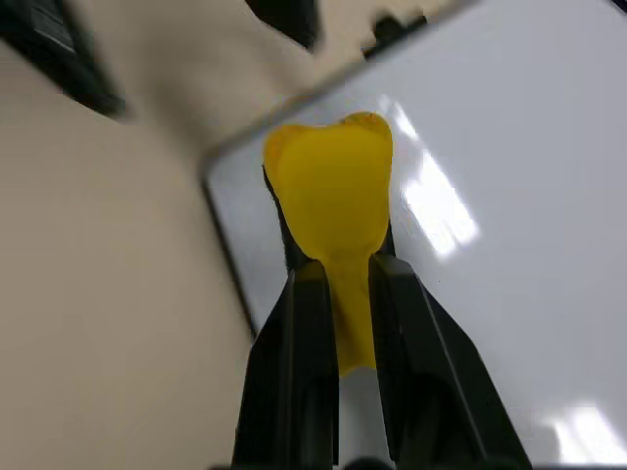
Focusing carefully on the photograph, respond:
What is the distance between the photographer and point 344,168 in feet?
0.340

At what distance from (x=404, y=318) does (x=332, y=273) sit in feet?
0.107

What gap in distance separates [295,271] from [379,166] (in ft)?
0.136

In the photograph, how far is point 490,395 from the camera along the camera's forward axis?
0.061 meters

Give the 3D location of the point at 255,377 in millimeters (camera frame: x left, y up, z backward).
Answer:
(9, -24, -64)

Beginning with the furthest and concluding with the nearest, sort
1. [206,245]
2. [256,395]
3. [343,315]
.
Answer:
[206,245] → [343,315] → [256,395]

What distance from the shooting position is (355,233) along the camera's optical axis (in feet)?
0.334

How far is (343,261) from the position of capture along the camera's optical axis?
10.1 cm

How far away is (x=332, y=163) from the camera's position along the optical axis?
10.4 cm

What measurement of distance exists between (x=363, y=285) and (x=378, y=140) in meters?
0.043

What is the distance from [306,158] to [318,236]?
0.071 feet

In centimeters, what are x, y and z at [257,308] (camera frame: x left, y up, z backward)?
(2.2, -3.3, -17.0)

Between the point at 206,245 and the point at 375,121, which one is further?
the point at 206,245

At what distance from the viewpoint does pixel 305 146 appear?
10.6cm

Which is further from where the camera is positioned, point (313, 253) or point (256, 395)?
point (313, 253)

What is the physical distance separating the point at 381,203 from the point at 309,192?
20 millimetres

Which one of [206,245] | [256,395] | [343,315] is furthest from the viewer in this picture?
[206,245]

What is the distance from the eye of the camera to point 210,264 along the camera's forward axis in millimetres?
177

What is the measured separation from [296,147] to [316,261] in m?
0.034

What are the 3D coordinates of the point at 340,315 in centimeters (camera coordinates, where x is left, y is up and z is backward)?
(-0.8, -2.1, -9.8)

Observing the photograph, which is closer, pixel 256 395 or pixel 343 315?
pixel 256 395

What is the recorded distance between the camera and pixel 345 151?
0.346 feet

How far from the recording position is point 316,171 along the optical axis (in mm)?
104
